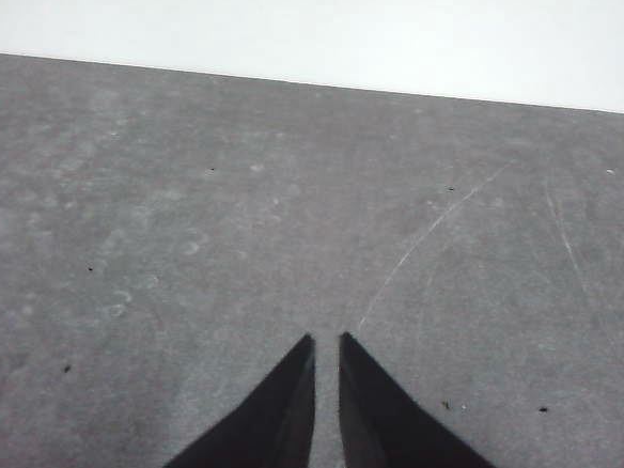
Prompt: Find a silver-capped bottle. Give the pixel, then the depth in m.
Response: silver-capped bottle not visible

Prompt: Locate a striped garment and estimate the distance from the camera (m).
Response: not in the image

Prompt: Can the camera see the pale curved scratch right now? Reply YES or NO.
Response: YES

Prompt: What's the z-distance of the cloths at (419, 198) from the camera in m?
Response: can't see any cloths

